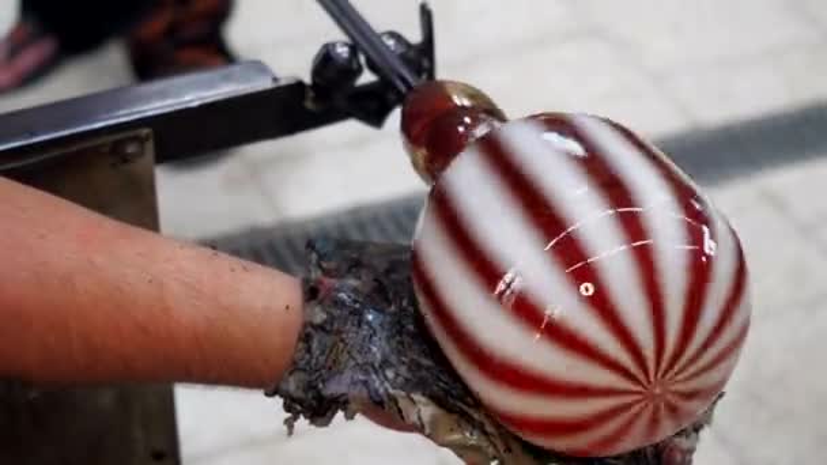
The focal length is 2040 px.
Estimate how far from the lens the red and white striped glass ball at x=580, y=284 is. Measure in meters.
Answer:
1.014 m from the camera.
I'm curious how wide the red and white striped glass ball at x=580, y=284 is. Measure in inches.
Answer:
Around 7.1 in across.
